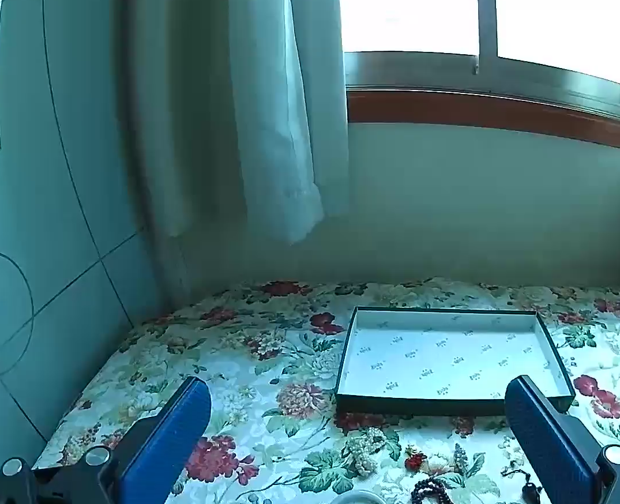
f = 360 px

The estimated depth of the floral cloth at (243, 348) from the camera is 58.7 centimeters.
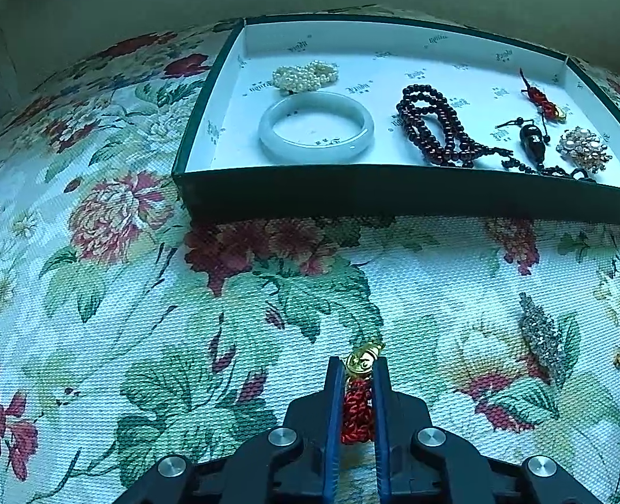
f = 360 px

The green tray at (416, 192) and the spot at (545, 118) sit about 18.7 centimeters from each other.
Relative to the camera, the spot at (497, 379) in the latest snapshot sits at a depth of 12.7 centimeters.
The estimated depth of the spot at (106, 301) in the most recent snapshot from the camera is 15.2 centimeters.
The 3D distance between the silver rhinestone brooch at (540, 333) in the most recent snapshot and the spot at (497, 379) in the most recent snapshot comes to 2.9 centimeters.
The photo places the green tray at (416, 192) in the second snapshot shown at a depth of 15.9 centimeters.
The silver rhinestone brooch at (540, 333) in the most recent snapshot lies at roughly 12.9 centimeters from the camera.
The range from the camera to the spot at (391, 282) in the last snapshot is 15.4 centimeters.
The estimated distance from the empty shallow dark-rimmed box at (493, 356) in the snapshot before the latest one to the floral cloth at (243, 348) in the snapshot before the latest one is 41.3 centimeters.
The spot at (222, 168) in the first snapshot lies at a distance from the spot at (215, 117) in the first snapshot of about 11.2 centimeters.
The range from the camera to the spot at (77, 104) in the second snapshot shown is 26.8 centimeters.
